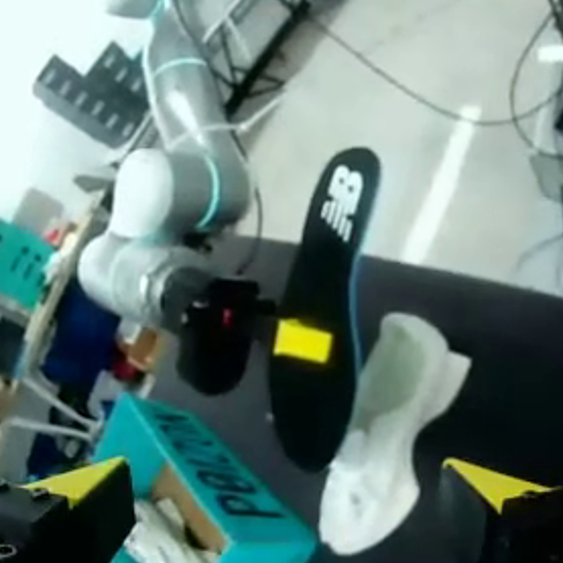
<question>Please tell me how long the insole at (x=316, y=360) is. Answer in cm.</question>
<answer>Approximately 25.8cm</answer>
<question>So how far away from us is the teal shoebox at (x=179, y=462) in this picture? Answer in cm.</question>
<answer>Approximately 54.9cm</answer>
<question>Give the 3D distance separating the teal shoebox at (x=179, y=462) and the shoe at (x=411, y=381). Answer in cm.</question>
<answer>Approximately 32.8cm</answer>
